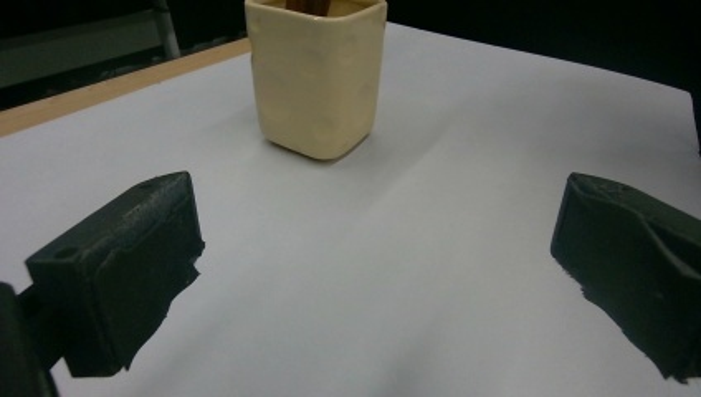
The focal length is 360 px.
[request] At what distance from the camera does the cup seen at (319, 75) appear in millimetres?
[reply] 239 millimetres
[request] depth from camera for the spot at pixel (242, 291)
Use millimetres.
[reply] 193 millimetres
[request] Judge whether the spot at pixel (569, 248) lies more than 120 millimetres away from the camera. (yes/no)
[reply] no
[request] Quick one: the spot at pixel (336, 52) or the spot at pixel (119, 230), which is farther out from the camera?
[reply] the spot at pixel (336, 52)
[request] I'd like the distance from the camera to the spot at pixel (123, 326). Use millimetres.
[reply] 62 millimetres
